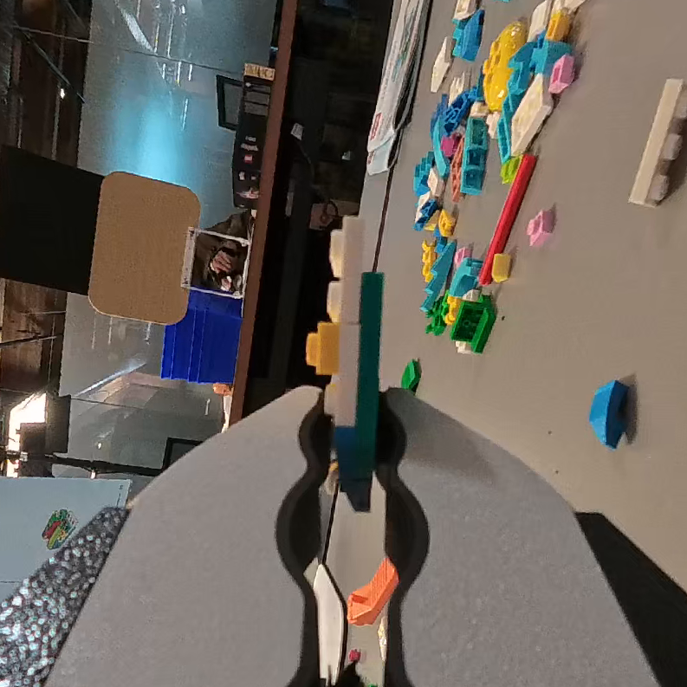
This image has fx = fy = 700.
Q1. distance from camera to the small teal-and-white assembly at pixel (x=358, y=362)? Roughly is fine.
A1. about 109 mm

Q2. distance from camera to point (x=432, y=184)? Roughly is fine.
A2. about 375 mm

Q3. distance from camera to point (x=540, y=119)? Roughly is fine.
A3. about 238 mm

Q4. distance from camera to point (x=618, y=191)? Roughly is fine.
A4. about 181 mm

